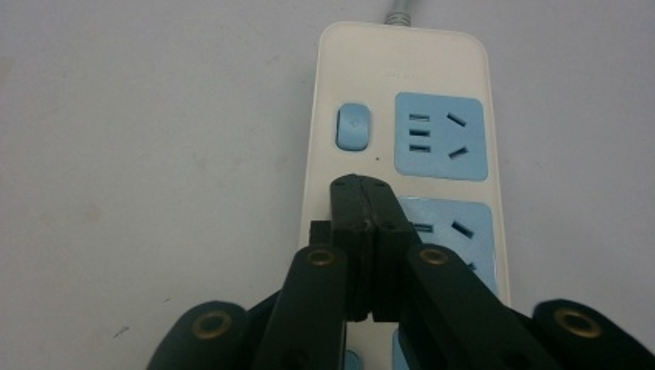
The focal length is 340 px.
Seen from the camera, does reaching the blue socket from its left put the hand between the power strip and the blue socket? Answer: Yes.
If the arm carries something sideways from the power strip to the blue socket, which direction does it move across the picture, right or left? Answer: Right.
